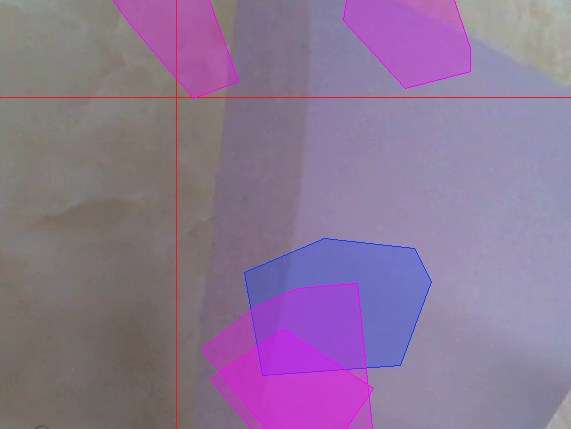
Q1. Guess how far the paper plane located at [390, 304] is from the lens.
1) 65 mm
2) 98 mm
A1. 2

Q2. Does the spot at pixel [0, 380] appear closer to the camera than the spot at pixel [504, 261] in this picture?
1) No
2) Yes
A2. 1

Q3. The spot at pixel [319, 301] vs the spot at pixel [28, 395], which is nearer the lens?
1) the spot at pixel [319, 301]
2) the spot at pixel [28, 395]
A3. 1

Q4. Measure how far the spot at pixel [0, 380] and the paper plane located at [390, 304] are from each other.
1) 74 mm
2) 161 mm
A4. 1

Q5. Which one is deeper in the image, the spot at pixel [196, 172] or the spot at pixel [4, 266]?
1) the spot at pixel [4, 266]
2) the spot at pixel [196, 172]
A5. 2

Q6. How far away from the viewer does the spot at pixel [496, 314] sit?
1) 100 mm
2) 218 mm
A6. 1

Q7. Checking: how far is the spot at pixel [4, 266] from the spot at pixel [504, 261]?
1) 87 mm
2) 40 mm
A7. 1

